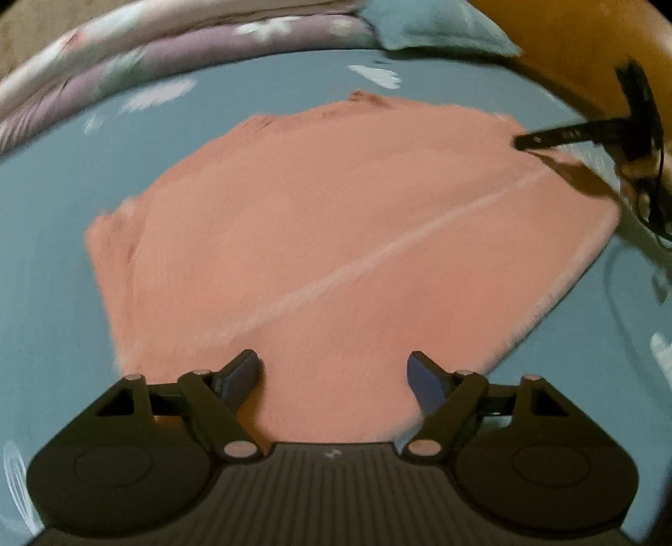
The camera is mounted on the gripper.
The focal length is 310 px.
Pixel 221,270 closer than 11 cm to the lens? nope
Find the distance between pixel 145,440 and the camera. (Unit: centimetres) 5.6 cm
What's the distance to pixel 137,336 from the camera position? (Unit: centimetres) 17.0 cm
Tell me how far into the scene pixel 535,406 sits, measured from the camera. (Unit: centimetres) 7.6 cm
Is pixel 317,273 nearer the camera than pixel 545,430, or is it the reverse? pixel 545,430
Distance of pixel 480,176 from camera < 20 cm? nope
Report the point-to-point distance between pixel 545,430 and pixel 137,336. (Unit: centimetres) 21.1 cm
